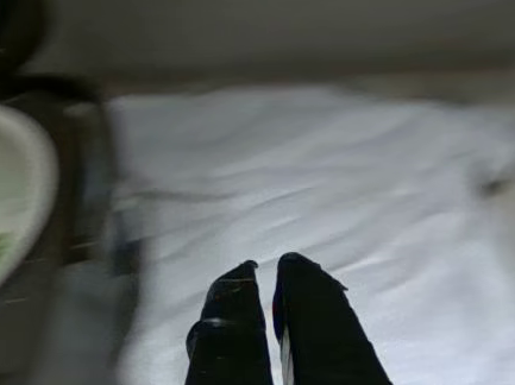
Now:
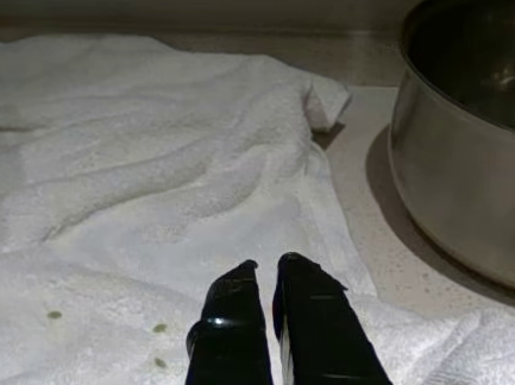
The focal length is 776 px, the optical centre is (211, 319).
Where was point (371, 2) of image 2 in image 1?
out of view
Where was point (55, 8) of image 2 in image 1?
[235, 58]
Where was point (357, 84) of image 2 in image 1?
out of view
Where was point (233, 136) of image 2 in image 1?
[406, 207]
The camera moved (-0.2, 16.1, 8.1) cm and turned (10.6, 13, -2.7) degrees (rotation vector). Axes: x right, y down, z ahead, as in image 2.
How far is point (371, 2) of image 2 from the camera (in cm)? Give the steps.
Match in image 1: out of view, so can't triangulate
Depth ≈ 65.5 cm
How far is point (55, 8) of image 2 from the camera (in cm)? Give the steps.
Match in image 1: (235, 58)
Lens distortion: small
Corrected for the turn = (235, 58) rotated by (-10.6, -13, 2.7) degrees = (68, 205)
Parallax in y = 205 - 8 = 197 px
Pixels from centre = 205 - 319 = -114 px
Depth = (focal length · move down - pixels from centre · move ahead) / parallax = (776 · 16.1 - (-114) · 8.1) / 197 = (12493.6 - (-923.4)) / 197 = 13417 / 197 = 68.1 cm
